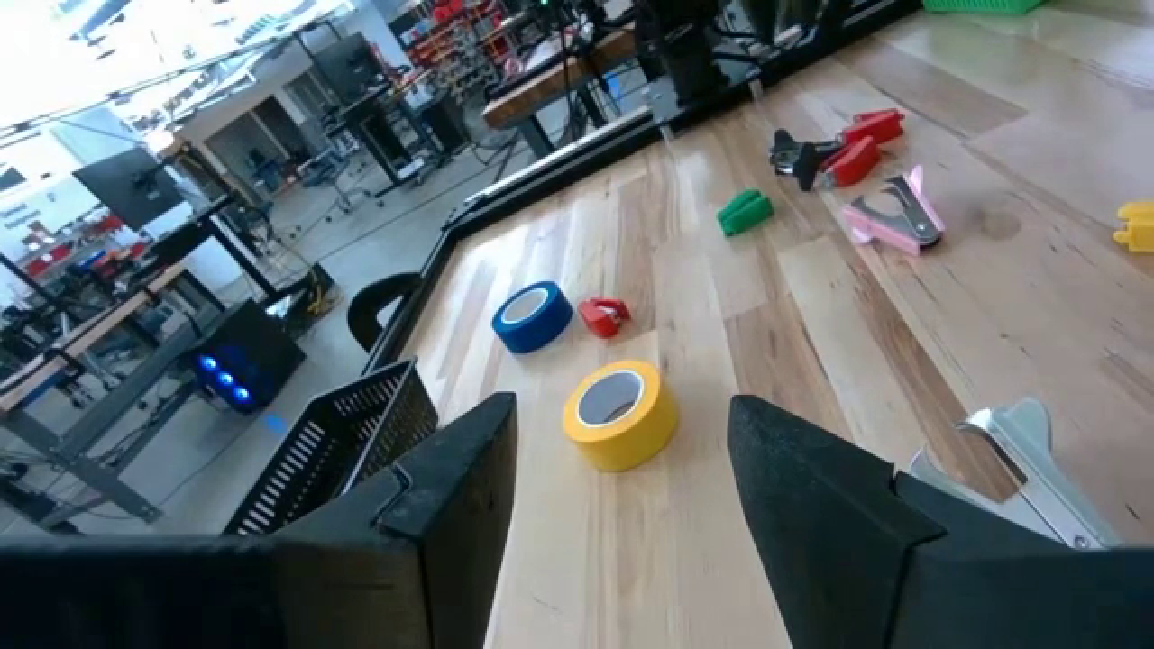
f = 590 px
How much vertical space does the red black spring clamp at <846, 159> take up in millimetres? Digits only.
25
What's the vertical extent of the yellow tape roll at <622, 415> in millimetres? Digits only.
25
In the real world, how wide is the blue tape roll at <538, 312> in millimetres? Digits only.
58
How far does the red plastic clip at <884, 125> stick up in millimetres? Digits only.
20
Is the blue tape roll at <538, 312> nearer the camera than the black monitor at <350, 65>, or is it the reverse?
blue tape roll
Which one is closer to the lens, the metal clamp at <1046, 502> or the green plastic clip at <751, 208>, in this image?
metal clamp
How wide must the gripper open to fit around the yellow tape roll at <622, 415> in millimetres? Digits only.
54
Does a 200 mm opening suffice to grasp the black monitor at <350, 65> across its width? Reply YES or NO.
NO
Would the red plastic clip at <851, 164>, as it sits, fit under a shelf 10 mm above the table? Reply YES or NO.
NO
